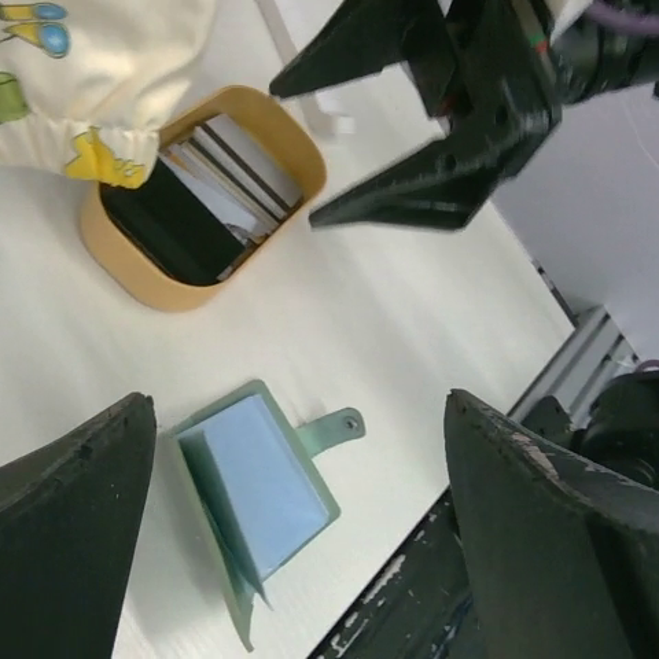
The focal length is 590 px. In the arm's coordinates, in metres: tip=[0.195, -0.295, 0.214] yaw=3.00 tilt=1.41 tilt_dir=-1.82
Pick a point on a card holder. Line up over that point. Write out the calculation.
Card holder: at (165, 275)
Spot straight below the gripper: (86, 531)
Error right in the picture ≈ 0.016 m
Error up in the picture ≈ 0.148 m
Picture right, in the arm's axes = (cos(yaw), sin(yaw)) = (cos(3.00), sin(3.00)) = (-0.990, 0.141)
Picture up, in the arm's axes = (-sin(yaw), cos(yaw)) = (-0.141, -0.990)
Move = error right × picture right + error up × picture up = 0.016 × (-0.990, 0.141) + 0.148 × (-0.141, -0.990) = (-0.037, -0.144) m
New position = tip + move = (0.195, -0.295) + (-0.037, -0.144) = (0.158, -0.439) m
Distance to move = √((-0.037)² + (-0.144)²) = 0.149 m
Lined up to begin with (within 0.02 m)? 0.149 ≥ 0.02, so no
